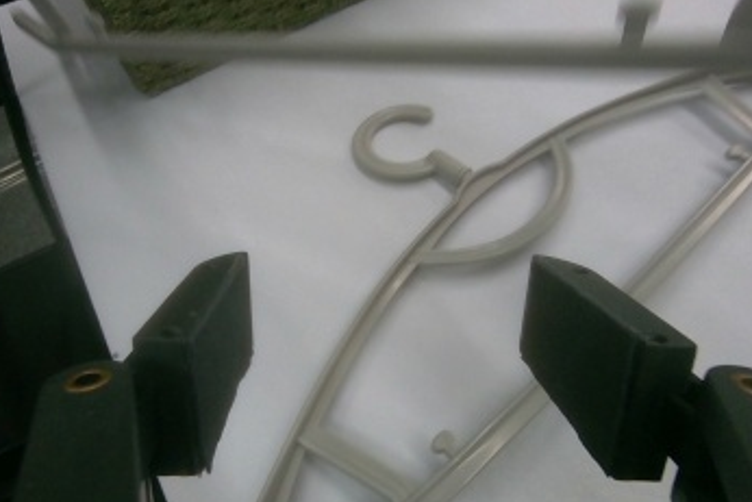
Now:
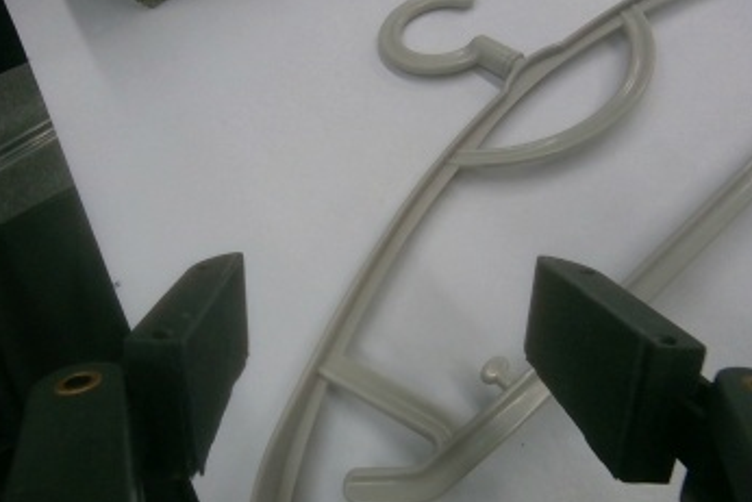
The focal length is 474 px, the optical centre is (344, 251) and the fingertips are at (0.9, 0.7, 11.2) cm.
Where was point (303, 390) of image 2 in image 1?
[284, 458]
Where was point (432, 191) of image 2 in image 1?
[395, 284]
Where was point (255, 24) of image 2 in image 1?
[244, 121]
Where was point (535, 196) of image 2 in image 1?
[481, 291]
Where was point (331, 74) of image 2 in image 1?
[311, 172]
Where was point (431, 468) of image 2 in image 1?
out of view
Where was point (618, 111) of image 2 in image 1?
[547, 221]
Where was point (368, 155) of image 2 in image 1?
[342, 248]
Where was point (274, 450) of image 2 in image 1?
out of view
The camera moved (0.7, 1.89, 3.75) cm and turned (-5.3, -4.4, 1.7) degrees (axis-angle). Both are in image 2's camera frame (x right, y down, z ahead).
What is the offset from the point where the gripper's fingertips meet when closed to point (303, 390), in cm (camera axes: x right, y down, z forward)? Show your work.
Same point in image 1: (284, 458)
Lens distortion: small
Without the rotation = (284, 458) rotated by (5.3, 4.4, -1.7) degrees = (327, 408)
Parallax in x = 327 - 303 = 24 px
Pixels from centre = 327 - 344 = -17 px
Depth = (focal length * move right - pixels from centre * move ahead) / parallax = (474 * 0.7 - (-17) * 3.75) / 24 = (331.8 - (-63.75)) / 24 = 395.55 / 24 = 16.5 cm
Right of the camera = (x - centre x) * depth / focal length = (303 - 344) * 16.5 / 474 = -1.4 cm
Down from the camera = (y - centre y) * depth / focal length = (390 - 251) * 16.5 / 474 = 4.8 cm
From the fingertips = (right, down, depth) - fingertips = (-1.4, 4.8, 16.5) - (0.9, 0.7, 11.2) = (-2.3, 4.1, 5.3) cm
Would the fingertips close on that exact spot? no
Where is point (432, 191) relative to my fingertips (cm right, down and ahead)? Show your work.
Same point in image 1: (395, 284)
Lens distortion: small
Without the rotation = (395, 284) rotated by (5.3, 4.4, -1.7) degrees = (432, 238)
Parallax in y = 238 - 191 = 47 px
Pixels from centre = 238 - 251 = -13 px
Depth = (focal length * move down - pixels from centre * move ahead) / parallax = (474 * 1.89 - (-13) * 3.75) / 47 = (895.86 - (-48.75)) / 47 = 944.61 / 47 = 20.1 cm
Right of the camera = (x - centre x) * depth / focal length = (432 - 344) * 20.1 / 474 = 3.7 cm
Down from the camera = (y - centre y) * depth / focal length = (191 - 251) * 20.1 / 474 = -2.5 cm
From the fingertips = (right, down, depth) - fingertips = (3.7, -2.5, 20.1) - (0.9, 0.7, 11.2) = (2.8, -3.2, 8.9) cm
Would the fingertips close on that exact spot? no
